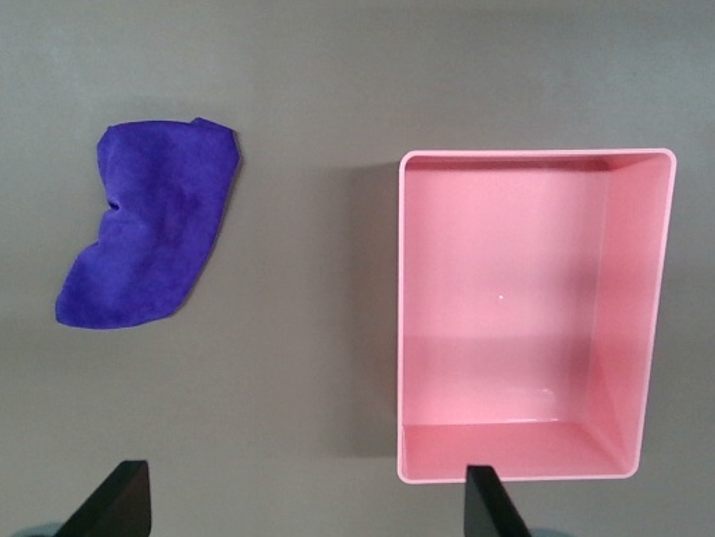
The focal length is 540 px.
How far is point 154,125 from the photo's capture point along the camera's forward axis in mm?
532

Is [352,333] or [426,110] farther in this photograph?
[352,333]

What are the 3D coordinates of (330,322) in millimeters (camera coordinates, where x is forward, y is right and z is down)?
(594, -30, 60)

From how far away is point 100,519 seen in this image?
0.385 ft

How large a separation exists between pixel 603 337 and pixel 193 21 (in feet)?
1.763

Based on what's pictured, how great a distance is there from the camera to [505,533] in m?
0.113

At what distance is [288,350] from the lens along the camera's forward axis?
600 mm

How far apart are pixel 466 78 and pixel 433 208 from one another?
0.134 meters

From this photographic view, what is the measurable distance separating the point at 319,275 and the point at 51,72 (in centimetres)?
33.9

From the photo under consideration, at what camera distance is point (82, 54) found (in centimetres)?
53.1

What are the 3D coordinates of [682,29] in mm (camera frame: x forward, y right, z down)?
(542, 325, -238)

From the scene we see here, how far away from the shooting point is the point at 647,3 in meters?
0.535

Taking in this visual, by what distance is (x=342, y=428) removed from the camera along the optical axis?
62.1 cm

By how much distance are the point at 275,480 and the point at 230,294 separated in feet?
0.767

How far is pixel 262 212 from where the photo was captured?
0.569 m

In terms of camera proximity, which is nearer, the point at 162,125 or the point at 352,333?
the point at 162,125

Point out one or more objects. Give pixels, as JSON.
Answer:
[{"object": "empty pink bin", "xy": [402, 319]}]
